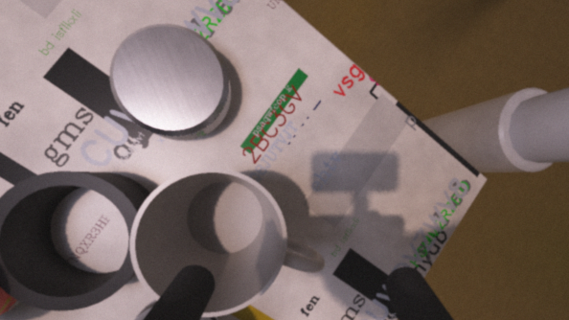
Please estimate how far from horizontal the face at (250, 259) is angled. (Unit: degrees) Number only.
84
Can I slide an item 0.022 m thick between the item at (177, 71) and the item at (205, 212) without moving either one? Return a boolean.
true
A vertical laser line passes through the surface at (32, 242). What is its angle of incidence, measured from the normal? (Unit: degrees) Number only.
90
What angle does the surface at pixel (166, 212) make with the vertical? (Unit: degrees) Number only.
4
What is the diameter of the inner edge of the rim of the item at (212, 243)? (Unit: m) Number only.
0.079
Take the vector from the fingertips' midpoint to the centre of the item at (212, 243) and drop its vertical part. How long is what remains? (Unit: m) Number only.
0.038
